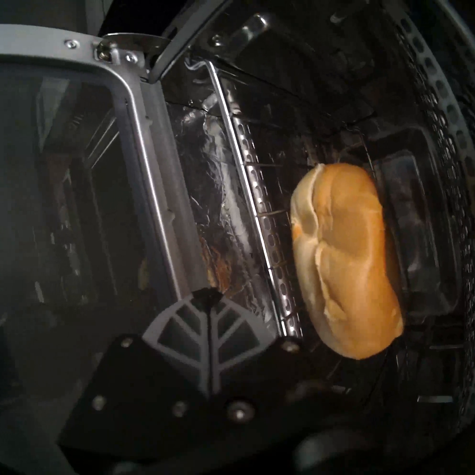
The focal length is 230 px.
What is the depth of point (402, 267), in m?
0.302
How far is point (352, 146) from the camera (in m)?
0.315
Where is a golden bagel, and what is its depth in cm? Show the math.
Location: (344, 262)
Endpoints: (296, 270), (386, 253)
Apparent span = sqrt((386 - 296)^2 + (270 - 253)^2) = 92 px
Real span ≈ 3.9 cm
Depth = focal length * real span / apparent span = 230 * 3.9 / 92 = 9.8 cm
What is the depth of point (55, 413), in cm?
12.5
